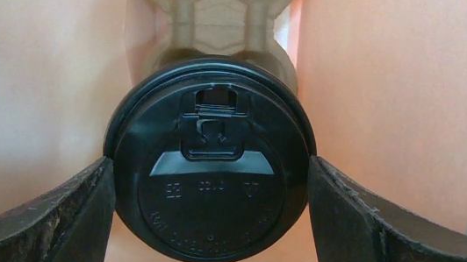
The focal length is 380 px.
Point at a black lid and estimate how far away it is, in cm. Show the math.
Location: (209, 140)
Endpoints: (191, 59), (232, 260)
Apparent span = sqrt((232 - 191)^2 + (260 - 59)^2) = 205 px
Physical span: about 8.3 cm
Distance = focal length * physical span / apparent span = 380 * 8.3 / 205 = 15.4 cm
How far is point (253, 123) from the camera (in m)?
0.144
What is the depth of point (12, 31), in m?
0.210
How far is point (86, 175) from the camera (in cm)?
11.9
